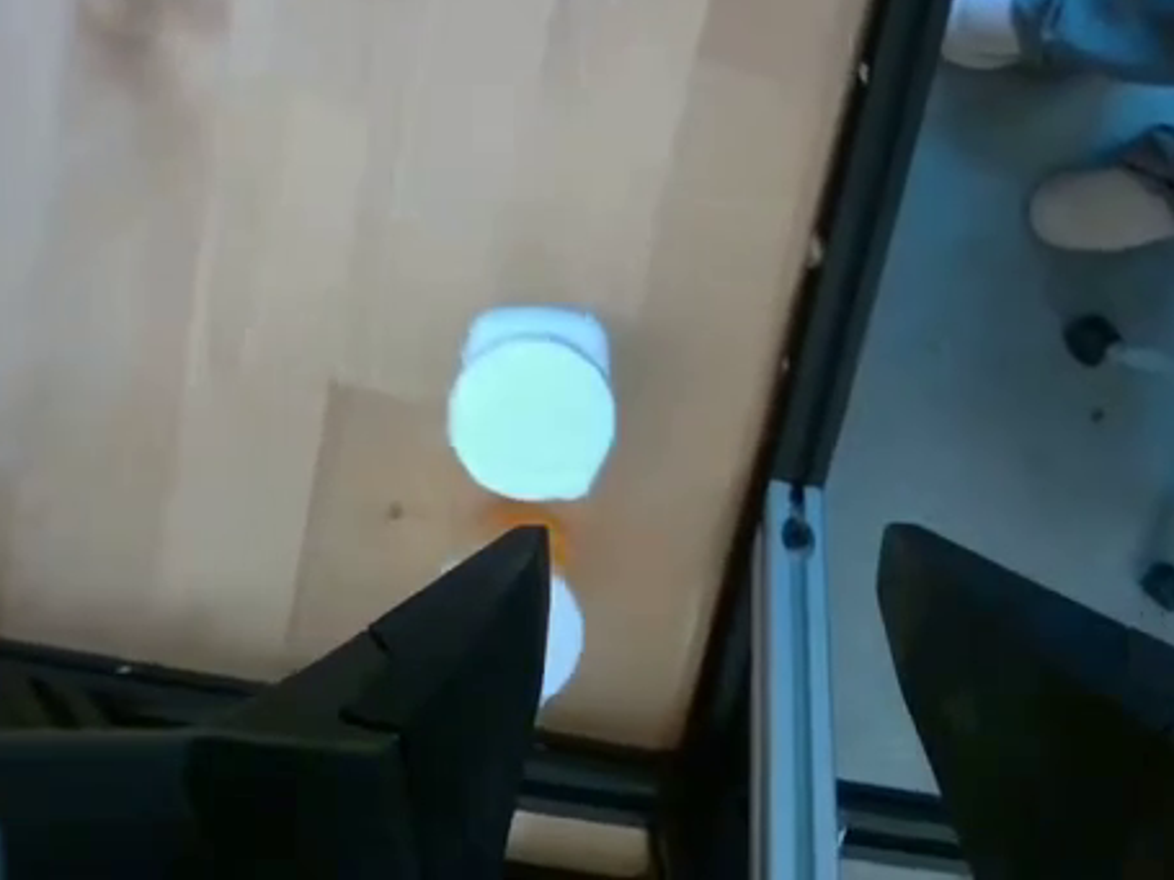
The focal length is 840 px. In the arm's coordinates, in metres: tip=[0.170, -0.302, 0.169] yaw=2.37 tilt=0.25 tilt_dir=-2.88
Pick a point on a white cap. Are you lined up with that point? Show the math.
White cap: at (532, 416)
Where the gripper would land: (598, 412)
Error right in the image ≈ -0.022 m
Error up in the image ≈ 0.010 m
Image right, in the arm's axes = (cos(yaw), sin(yaw)) = (cos(2.37), sin(2.37)) = (-0.717, 0.697)
Image up, in the arm's axes = (-sin(yaw), cos(yaw)) = (-0.697, -0.717)
Move = error right × image right + error up × image up = -0.022 × (-0.717, 0.697) + 0.010 × (-0.697, -0.717) = (0.009, -0.023) m
Target = tip + move = (0.170, -0.302) + (0.009, -0.023) = (0.179, -0.325) m
Distance to move = √(0.009² + (-0.023)²) = 0.025 m
Lined up (within 0.02 m)? 0.025 ≥ 0.02, so no
